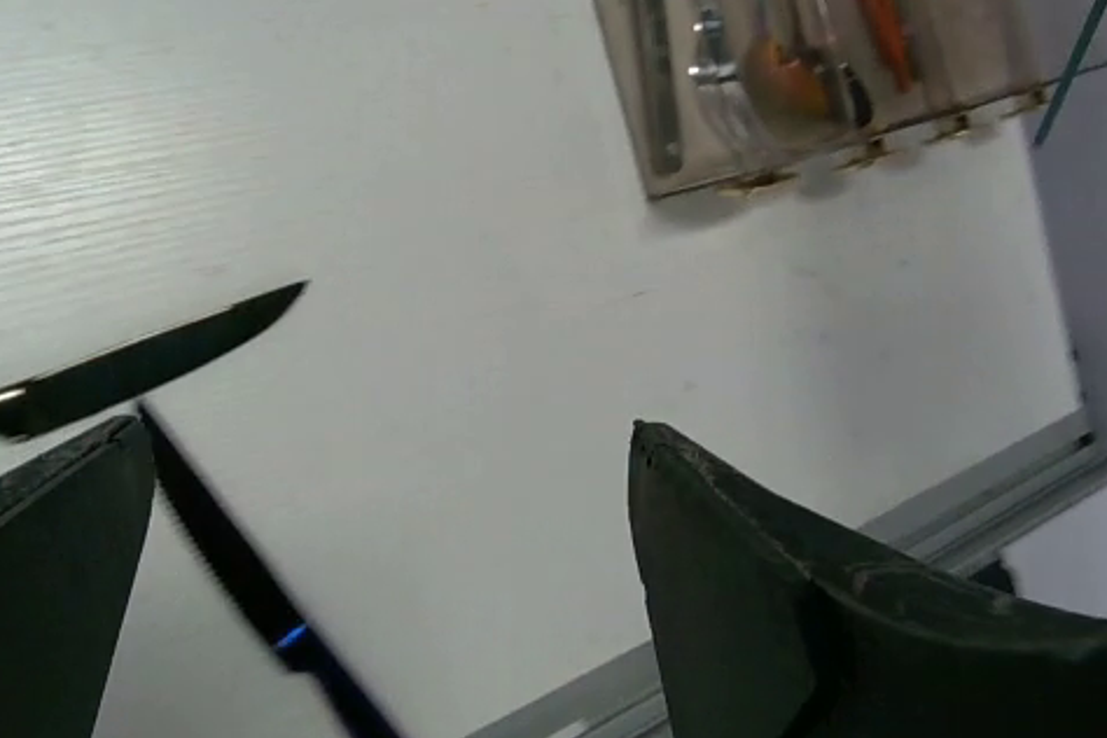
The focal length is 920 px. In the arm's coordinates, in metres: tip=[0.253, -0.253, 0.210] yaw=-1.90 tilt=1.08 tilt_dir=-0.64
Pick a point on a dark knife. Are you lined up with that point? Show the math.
Dark knife: at (40, 405)
Where the gripper would land if lowered vertically: (130, 443)
Gap right in the image ≈ -0.031 m
Gap up in the image ≈ 0.013 m
Image right, in the arm's axes = (cos(yaw), sin(yaw)) = (cos(-1.90), sin(-1.90)) = (-0.323, -0.946)
Image up, in the arm's axes = (-sin(yaw), cos(yaw)) = (0.946, -0.323)
Move = gap right × image right + gap up × image up = -0.031 × (-0.323, -0.946) + 0.013 × (0.946, -0.323) = (0.022, 0.025) m
Target = tip + move = (0.253, -0.253) + (0.022, 0.025) = (0.275, -0.228) m
Length of the move = √(0.022² + 0.025²) = 0.033 m
Lined up (within 0.02 m)? 0.033 ≥ 0.02, so no
